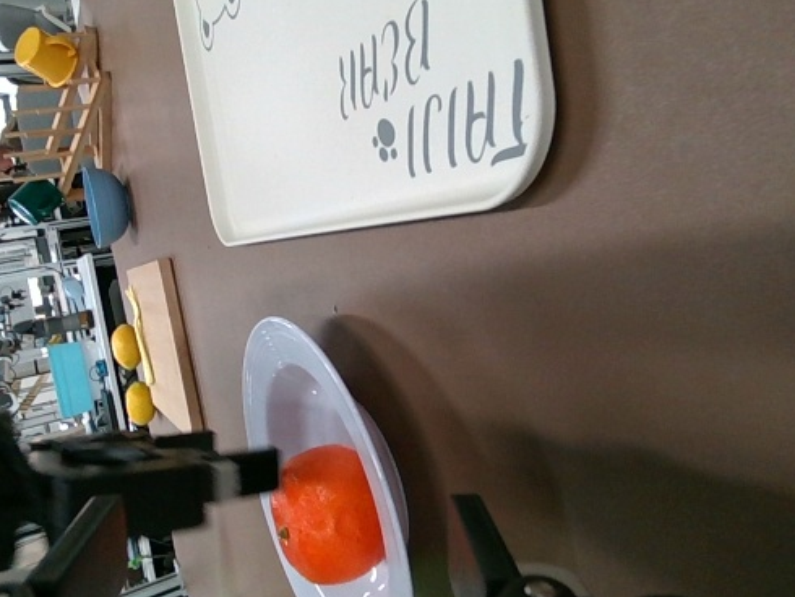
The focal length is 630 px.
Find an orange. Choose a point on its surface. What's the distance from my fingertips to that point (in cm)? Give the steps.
Where the fingertips would meet: at (287, 510), depth ≈ 16.4 cm
Orange: at (322, 505), depth ≈ 32.1 cm
Ahead = object depth - fingertip depth = 32.1 - 16.4 = 15.7 cm
Right of the fingertips ≈ 0.7 cm
Down from the fingertips ≈ 5.5 cm
Straight-line distance = √(ahead² + right² + down²) = √(15.7² + 0.7² + 5.5²) = 16.7 cm
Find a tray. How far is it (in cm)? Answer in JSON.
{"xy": [365, 42], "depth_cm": 28.6}
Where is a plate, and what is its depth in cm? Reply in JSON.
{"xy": [300, 408], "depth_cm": 41.4}
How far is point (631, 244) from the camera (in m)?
0.183
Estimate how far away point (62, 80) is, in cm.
102.4
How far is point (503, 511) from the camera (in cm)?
26.2
